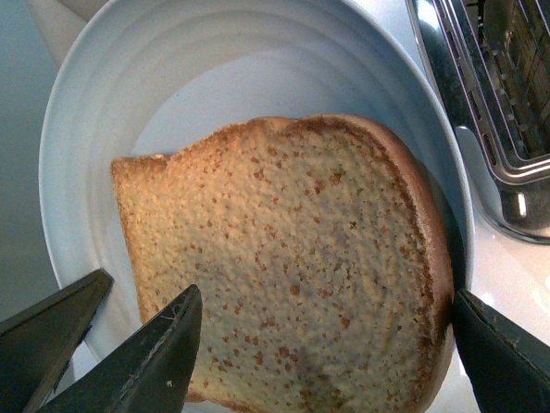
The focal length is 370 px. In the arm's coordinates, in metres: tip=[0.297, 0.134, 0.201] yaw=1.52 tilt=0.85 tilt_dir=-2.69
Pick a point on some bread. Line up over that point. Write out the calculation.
Bread: pixel (286, 269)
Going straight down, the gripper lands at: (341, 299)
Error right in the image ≈ -0.021 m
Error up in the image ≈ 0.010 m
Image right, in the arm's axes = (cos(yaw), sin(yaw)) = (cos(1.52), sin(1.52)) = (0.051, 0.999)
Image up, in the arm's axes = (-sin(yaw), cos(yaw)) = (-0.999, 0.051)
Move = error right · image right + error up · image up = -0.021 · (0.051, 0.999) + 0.010 · (-0.999, 0.051) = (-0.011, -0.020) m
Goal = tip + move = (0.297, 0.134) + (-0.011, -0.020) = (0.286, 0.114) m
Distance to move = √((-0.011)² + (-0.020)²) = 0.023 m
Lined up before moving (within 0.02 m)? 0.023 ≥ 0.02, so no
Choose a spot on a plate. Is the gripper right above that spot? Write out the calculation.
Plate: pixel (231, 74)
Going straight down, the gripper lands at: (341, 299)
Error right in the image ≈ -0.050 m
Error up in the image ≈ 0.091 m
Image right, in the arm's axes = (cos(yaw), sin(yaw)) = (cos(1.52), sin(1.52)) = (0.051, 0.999)
Image up, in the arm's axes = (-sin(yaw), cos(yaw)) = (-0.999, 0.051)
Move = error right · image right + error up · image up = -0.050 · (0.051, 0.999) + 0.091 · (-0.999, 0.051) = (-0.093, -0.045) m
Goal = tip + move = (0.297, 0.134) + (-0.093, -0.045) = (0.204, 0.089) m
Distance to move = √((-0.093)² + (-0.045)²) = 0.103 m
Lined up (within 0.02 m)? 0.103 ≥ 0.02, so no
